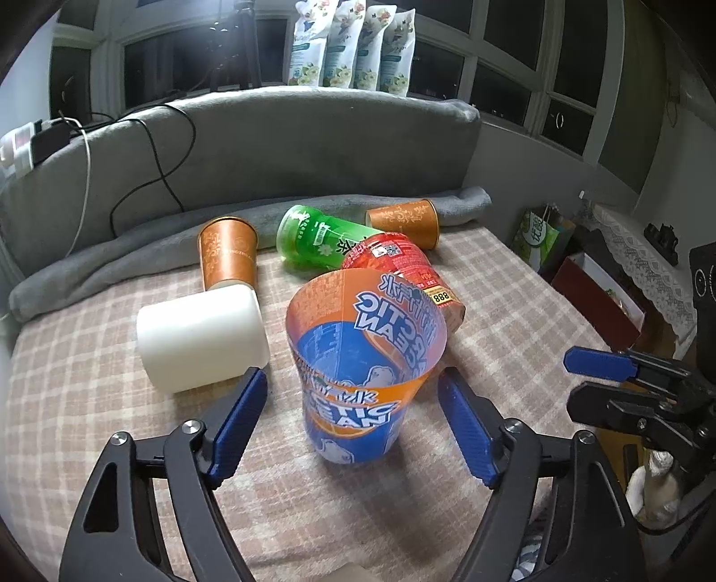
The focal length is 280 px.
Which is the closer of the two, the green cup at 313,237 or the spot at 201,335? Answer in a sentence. The spot at 201,335 is nearer the lens.
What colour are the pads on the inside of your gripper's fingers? The pads are dark blue.
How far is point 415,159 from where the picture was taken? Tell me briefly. About 39.7 centimeters.
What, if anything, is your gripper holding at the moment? My gripper isn't holding anything; its fingers are open.
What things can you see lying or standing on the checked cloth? Several cups or containers, a white roll and a rolled grey cloth.
